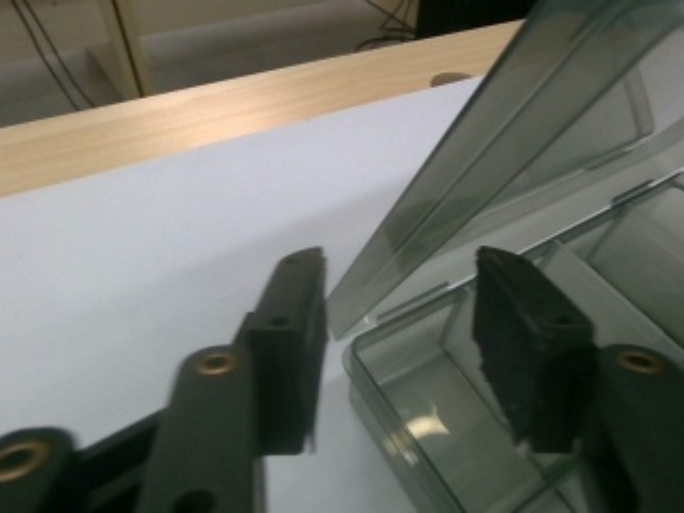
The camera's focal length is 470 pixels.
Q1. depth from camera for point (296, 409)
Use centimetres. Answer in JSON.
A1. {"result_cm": 8.3}

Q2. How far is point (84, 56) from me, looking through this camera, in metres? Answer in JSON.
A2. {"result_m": 1.401}

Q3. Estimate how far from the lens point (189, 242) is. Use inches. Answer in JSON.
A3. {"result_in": 8.9}

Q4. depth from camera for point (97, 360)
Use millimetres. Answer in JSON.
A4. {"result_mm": 185}

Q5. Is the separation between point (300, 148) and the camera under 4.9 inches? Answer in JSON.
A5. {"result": false}

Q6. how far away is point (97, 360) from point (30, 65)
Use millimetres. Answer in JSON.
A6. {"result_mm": 1658}

